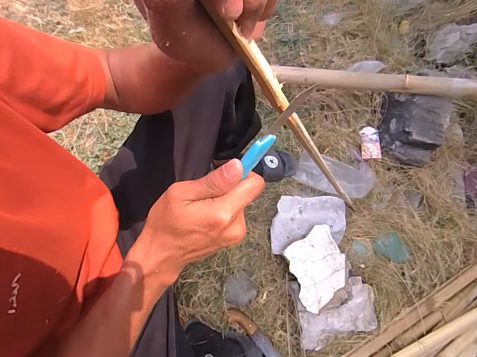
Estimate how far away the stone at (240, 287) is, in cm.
68.1
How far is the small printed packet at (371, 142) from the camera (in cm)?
78.2
